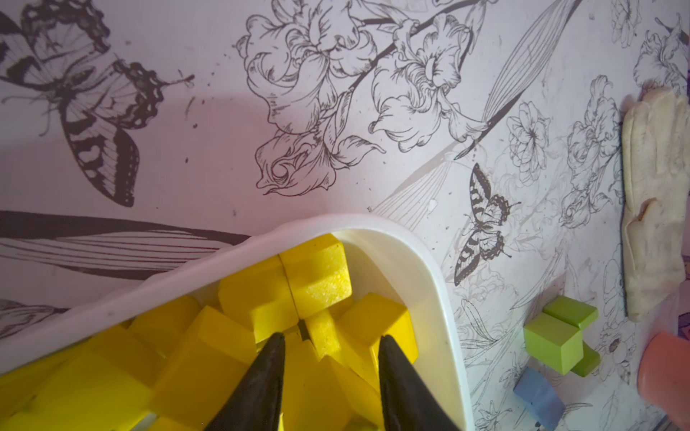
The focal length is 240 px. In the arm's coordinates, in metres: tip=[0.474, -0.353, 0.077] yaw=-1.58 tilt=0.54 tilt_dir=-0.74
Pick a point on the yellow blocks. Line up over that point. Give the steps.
Yellow blocks: at (317, 276)
Going straight down, the gripper lands at: (315, 319)
Error right in the image ~ 0.001 m
Error up in the image ~ 0.021 m
Image right, in the arm's axes = (cos(yaw), sin(yaw)) = (cos(-1.58), sin(-1.58)) = (-0.009, -1.000)
Image up, in the arm's axes = (-sin(yaw), cos(yaw)) = (1.000, -0.009)
Move = error right * image right + error up * image up = 0.001 * (-0.009, -1.000) + 0.021 * (1.000, -0.009) = (0.021, -0.001) m
Goal = tip + move = (0.474, -0.353) + (0.021, -0.001) = (0.495, -0.354) m
Length of the move = sqrt(0.021**2 + (-0.001)**2) = 0.021 m
Already lined up (within 0.02 m)? 0.021 >= 0.02, so no
